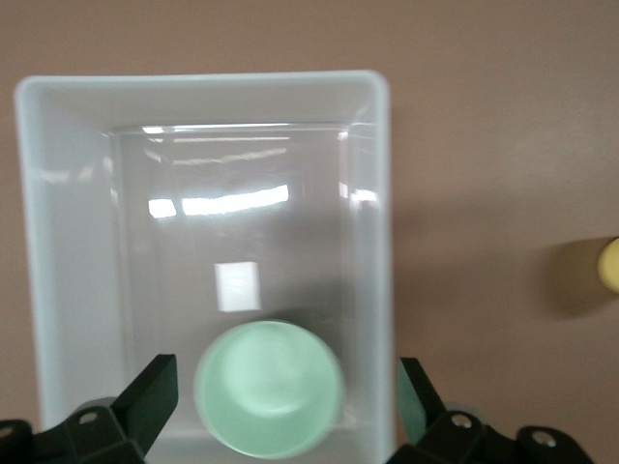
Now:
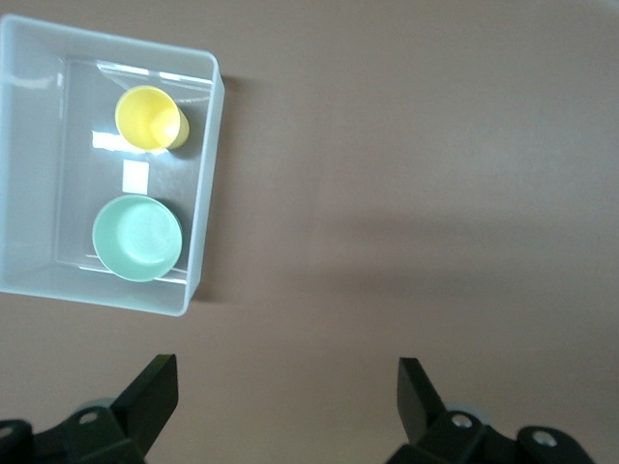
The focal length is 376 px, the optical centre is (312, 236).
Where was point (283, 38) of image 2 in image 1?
[424, 40]
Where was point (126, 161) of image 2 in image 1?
[218, 267]
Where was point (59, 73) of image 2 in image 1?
[106, 156]
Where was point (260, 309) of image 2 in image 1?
hidden
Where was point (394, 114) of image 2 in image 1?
[603, 119]
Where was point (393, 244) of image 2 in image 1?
out of view
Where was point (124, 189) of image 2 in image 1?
[222, 308]
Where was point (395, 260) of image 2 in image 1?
out of view
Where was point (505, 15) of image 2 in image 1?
out of view
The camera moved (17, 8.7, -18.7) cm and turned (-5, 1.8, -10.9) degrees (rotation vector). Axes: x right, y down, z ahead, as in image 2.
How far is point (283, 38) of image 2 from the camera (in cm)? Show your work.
Match in image 1: (424, 40)
Lens distortion: small
With the camera's turn undone = (424, 40) rotated by (5, -1.8, 10.9) degrees = (456, 24)
Disparity in x = 456 − 283 = 173 px
Pixels from centre = 456 − 312 = 144 px
Depth = (focal length × move right − pixels from centre × move ahead) ÷ disparity = (376 × 17 − 144 × (-18.7)) ÷ 173 = (6392 − (-2692.8)) ÷ 173 = 9084.8 ÷ 173 = 52.5 cm
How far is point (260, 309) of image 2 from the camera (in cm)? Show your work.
Match in image 1: hidden, so can't triangulate
Estimated depth ≈ 57.7 cm
